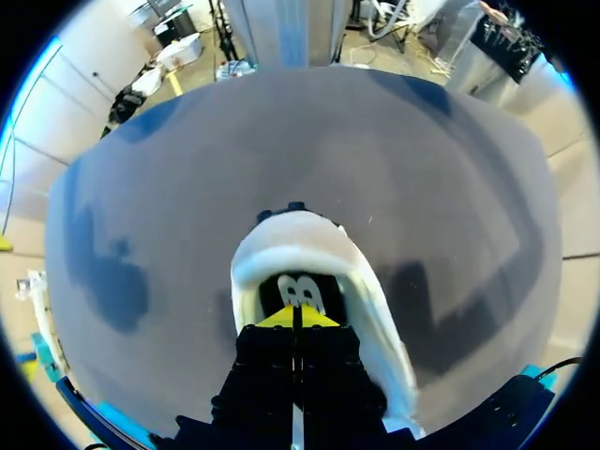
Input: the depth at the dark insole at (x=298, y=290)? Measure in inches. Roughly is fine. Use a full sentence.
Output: The dark insole at (x=298, y=290) is at a depth of 5in.
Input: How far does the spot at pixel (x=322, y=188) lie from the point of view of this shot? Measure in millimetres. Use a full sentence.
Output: In camera coordinates, the spot at pixel (x=322, y=188) has a depth of 190mm.
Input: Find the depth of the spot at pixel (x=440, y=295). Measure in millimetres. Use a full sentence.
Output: In this image, the depth of the spot at pixel (x=440, y=295) is roughly 171mm.
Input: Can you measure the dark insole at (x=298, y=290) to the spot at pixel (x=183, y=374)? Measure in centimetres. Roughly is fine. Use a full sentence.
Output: A straight line from the dark insole at (x=298, y=290) to the spot at pixel (x=183, y=374) would be 21cm long.
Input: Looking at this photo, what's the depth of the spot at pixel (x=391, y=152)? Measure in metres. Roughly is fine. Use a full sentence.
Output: Relative to the camera, the spot at pixel (x=391, y=152) sits at a depth of 0.19m.
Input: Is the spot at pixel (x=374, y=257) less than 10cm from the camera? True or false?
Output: False.
